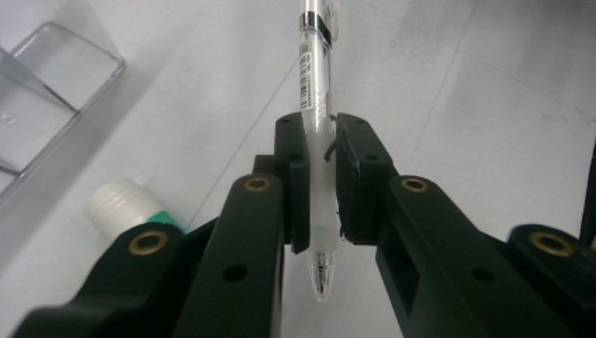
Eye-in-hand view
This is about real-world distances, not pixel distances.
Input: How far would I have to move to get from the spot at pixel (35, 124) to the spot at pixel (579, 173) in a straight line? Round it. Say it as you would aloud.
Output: Thirty-two centimetres
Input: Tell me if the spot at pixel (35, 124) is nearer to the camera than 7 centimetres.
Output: No
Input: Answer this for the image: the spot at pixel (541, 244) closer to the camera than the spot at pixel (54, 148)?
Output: Yes
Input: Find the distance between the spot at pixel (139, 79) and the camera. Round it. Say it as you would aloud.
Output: Eighteen centimetres
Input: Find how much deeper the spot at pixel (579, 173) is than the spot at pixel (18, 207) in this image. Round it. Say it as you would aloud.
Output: Four centimetres
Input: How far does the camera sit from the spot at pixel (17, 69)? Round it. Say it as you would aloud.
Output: Seventeen centimetres
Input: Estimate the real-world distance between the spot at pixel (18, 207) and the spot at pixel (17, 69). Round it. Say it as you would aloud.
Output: Eight centimetres
